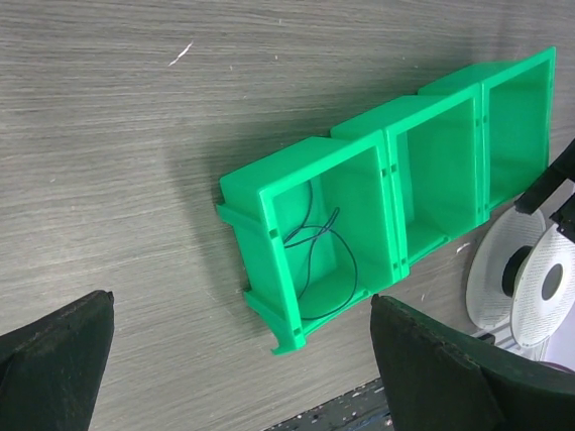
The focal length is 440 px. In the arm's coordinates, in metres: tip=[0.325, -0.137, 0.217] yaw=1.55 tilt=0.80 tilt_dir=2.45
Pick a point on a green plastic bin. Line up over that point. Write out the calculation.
Green plastic bin: at (273, 191)
Where the gripper would land: (95, 205)
Error right in the image ≈ 0.100 m
Error up in the image ≈ 0.012 m
Image right, in the arm's axes = (cos(yaw), sin(yaw)) = (cos(1.55), sin(1.55)) = (0.021, 1.000)
Image up, in the arm's axes = (-sin(yaw), cos(yaw)) = (-1.000, 0.021)
Move = error right * image right + error up * image up = 0.100 * (0.021, 1.000) + 0.012 * (-1.000, 0.021) = (-0.010, 0.100) m
New position = tip + move = (0.325, -0.137) + (-0.010, 0.100) = (0.315, -0.037) m
Length of the move = sqrt((-0.010)^2 + 0.100^2) = 0.100 m
Lined up before moving (within 0.02 m)? 0.100 >= 0.02, so no
